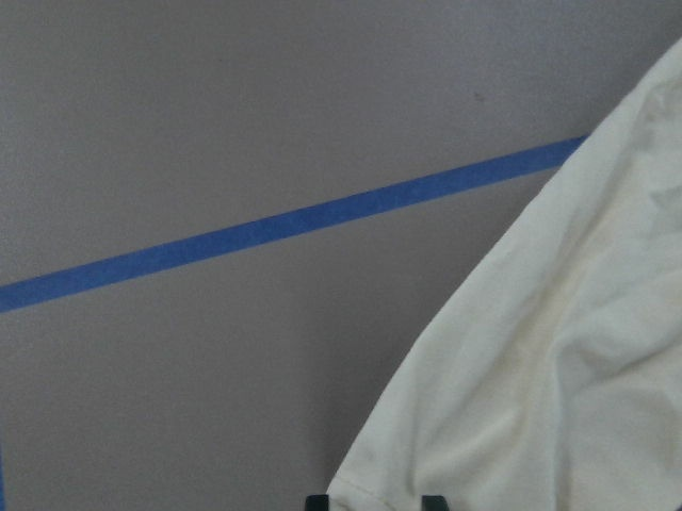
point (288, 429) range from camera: 17 centimetres.
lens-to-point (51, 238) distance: 19 centimetres.
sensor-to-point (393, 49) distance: 21 centimetres.
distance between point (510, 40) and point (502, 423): 16 centimetres.
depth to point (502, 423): 16 centimetres.
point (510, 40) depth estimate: 21 centimetres.
